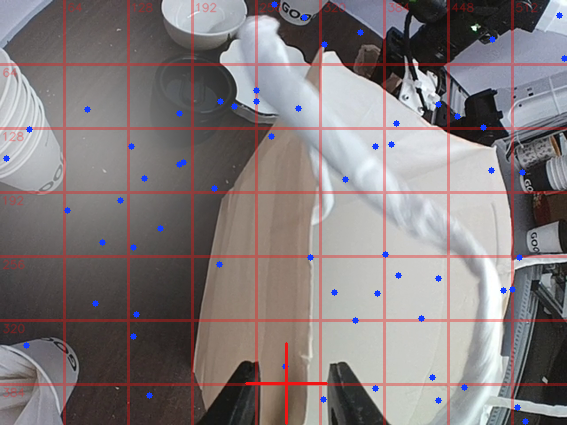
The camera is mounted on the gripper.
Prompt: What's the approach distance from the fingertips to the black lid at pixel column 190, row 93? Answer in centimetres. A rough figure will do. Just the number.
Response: 25

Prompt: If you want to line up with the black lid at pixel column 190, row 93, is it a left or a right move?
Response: left

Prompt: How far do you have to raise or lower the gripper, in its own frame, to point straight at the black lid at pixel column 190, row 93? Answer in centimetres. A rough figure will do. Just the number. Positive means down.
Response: -9

